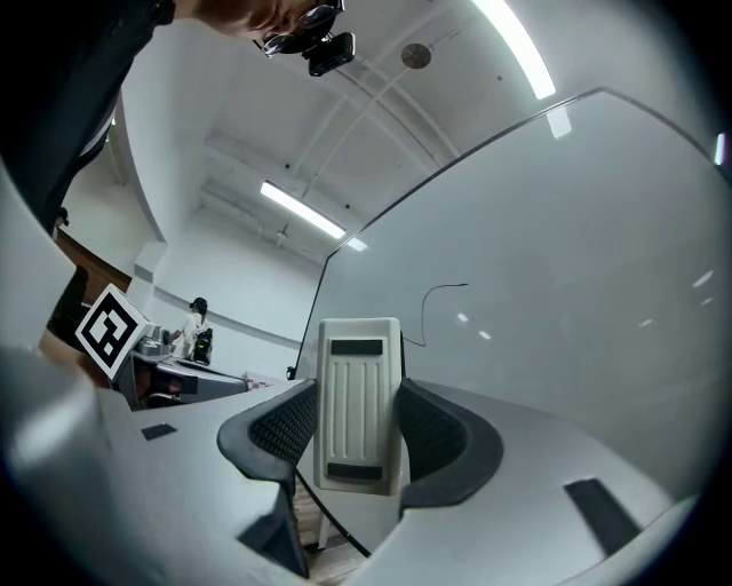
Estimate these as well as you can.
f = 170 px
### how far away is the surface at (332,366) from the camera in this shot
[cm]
9.4 centimetres.

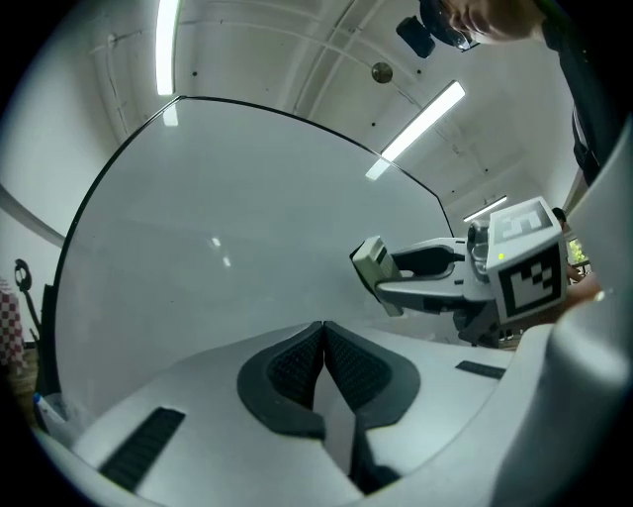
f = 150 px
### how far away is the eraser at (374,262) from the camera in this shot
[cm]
16.3 centimetres.

